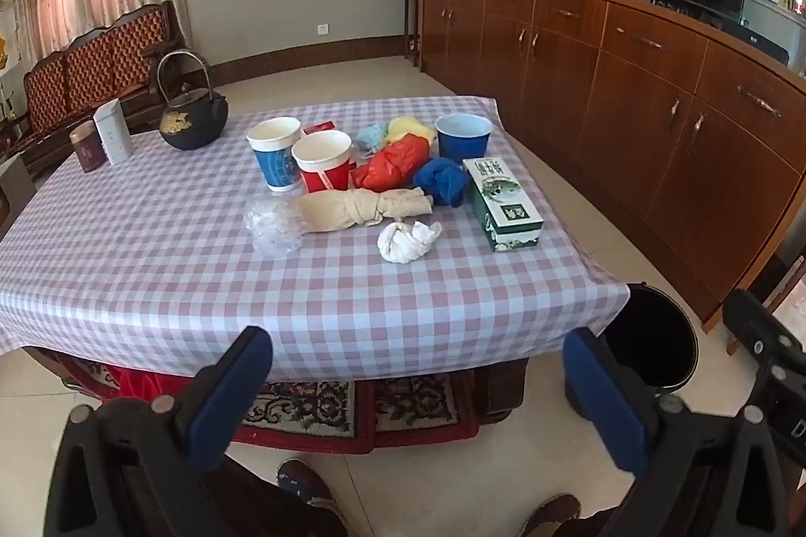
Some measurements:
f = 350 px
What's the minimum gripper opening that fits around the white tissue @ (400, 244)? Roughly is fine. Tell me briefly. Probably around 4 centimetres.
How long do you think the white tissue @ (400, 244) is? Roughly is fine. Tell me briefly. Somewhere around 6 centimetres.
